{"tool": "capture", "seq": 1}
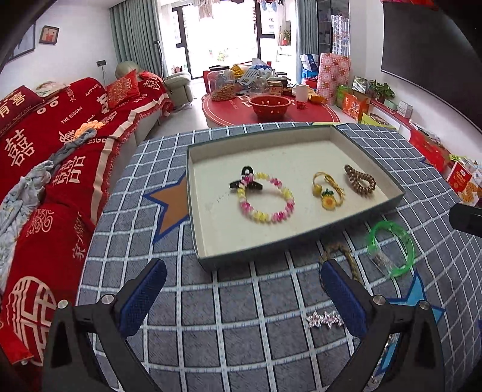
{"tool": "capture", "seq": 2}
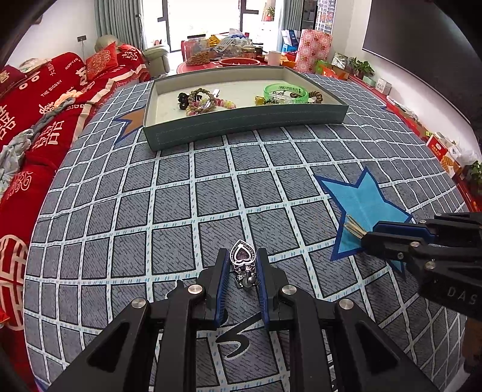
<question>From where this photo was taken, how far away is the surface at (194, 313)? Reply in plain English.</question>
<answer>Seen from the camera, the surface at (194, 313) lies at a depth of 6.8 cm.</answer>
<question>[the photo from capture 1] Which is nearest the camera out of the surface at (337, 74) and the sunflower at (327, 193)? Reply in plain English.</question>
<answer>Of the surface at (337, 74) and the sunflower at (327, 193), nearest the camera position is the sunflower at (327, 193).</answer>
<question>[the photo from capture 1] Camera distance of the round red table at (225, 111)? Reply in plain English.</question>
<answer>The distance between the lens and the round red table at (225, 111) is 81.7 cm.</answer>
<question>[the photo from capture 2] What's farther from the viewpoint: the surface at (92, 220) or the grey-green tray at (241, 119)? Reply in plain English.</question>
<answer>Comparing how far the surface at (92, 220) and the grey-green tray at (241, 119) are from the camera, the farther is the grey-green tray at (241, 119).</answer>
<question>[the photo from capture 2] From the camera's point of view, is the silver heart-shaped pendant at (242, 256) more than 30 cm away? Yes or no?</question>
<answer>No</answer>
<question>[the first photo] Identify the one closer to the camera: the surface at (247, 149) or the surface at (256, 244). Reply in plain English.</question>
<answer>Looking at the surface at (247, 149) and the surface at (256, 244), what sits nearer the lens is the surface at (256, 244).</answer>
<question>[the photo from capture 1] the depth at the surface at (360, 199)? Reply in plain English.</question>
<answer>Seen from the camera, the surface at (360, 199) lies at a depth of 23.1 cm.</answer>
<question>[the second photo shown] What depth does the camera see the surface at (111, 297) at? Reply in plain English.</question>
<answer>The estimated depth of the surface at (111, 297) from the camera is 10.4 cm.</answer>
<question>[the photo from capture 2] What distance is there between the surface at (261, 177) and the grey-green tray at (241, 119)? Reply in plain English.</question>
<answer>The actual distance between the surface at (261, 177) and the grey-green tray at (241, 119) is close to 7.9 cm.</answer>
